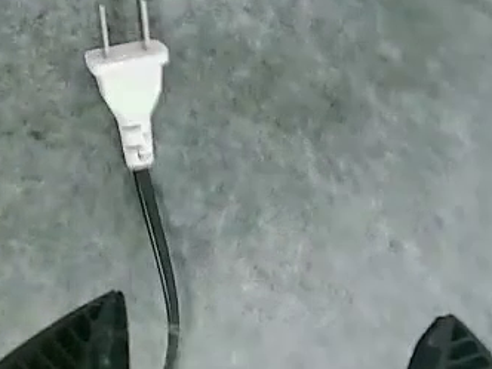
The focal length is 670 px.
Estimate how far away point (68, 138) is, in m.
0.216
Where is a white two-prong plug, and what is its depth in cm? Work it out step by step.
Pixel: (126, 68)
Edge pixels: (102, 95), (161, 72)
Span in pixels = sqrt((161 - 102)**2 + (95 - 72)**2) = 63 px
Physical span ~ 2.0 cm
Depth = focal length * physical span / span in pixels = 670 * 2.0 / 63 = 21.3 cm
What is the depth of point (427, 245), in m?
0.281
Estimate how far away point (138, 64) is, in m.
0.203
